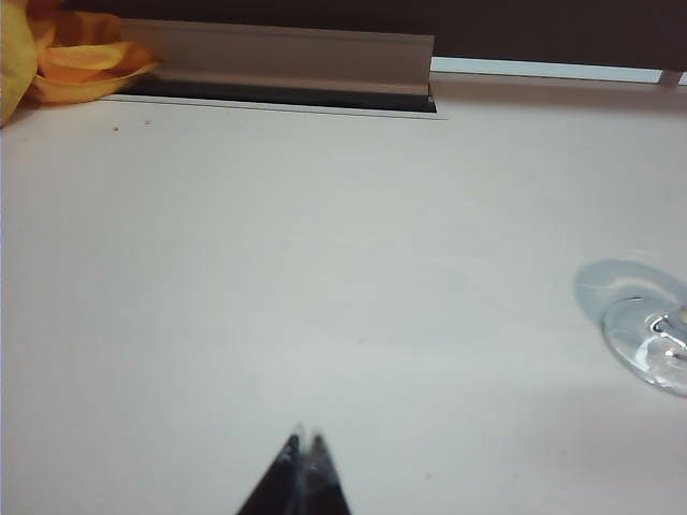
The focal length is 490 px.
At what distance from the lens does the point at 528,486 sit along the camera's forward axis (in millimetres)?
208

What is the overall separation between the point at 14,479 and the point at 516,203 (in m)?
0.357

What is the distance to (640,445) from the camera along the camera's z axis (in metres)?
0.225

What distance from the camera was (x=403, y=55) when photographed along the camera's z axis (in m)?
0.575

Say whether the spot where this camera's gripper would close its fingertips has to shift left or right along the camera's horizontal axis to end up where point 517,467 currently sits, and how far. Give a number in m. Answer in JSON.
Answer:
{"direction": "right", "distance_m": 0.082}

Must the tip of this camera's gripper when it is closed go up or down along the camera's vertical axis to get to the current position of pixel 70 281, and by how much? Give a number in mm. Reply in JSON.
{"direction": "up", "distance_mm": 24}

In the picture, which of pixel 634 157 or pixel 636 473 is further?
pixel 634 157

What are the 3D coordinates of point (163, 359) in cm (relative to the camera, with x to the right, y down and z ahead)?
(-9.7, 5.2, 25.2)

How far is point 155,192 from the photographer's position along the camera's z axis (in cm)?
37.8

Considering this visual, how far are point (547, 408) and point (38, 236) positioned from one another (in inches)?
13.00

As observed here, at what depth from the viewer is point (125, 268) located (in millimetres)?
306

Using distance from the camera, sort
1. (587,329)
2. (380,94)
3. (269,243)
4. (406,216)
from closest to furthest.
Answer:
(587,329)
(269,243)
(406,216)
(380,94)

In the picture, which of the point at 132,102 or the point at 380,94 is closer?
the point at 132,102

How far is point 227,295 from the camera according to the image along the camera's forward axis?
0.954ft

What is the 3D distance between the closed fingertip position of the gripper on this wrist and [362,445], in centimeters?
13.3

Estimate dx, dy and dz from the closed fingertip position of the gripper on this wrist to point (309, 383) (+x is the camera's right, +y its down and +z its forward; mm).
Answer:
(-12, 25, 149)

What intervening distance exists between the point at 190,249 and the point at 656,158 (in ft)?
1.404

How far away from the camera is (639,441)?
0.227 m

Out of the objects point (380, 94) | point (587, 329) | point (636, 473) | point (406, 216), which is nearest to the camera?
point (636, 473)

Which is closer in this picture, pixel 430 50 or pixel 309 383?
pixel 309 383

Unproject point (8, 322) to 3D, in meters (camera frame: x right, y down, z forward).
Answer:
(-0.189, 0.035, 0.268)

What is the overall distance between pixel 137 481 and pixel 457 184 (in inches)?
12.33

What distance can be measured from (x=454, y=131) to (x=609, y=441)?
342mm

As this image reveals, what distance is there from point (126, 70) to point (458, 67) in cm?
39.6

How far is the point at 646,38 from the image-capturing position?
0.585m

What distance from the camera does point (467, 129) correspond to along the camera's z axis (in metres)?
0.499

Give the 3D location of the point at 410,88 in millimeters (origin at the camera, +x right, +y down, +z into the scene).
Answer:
(69, -203, 580)
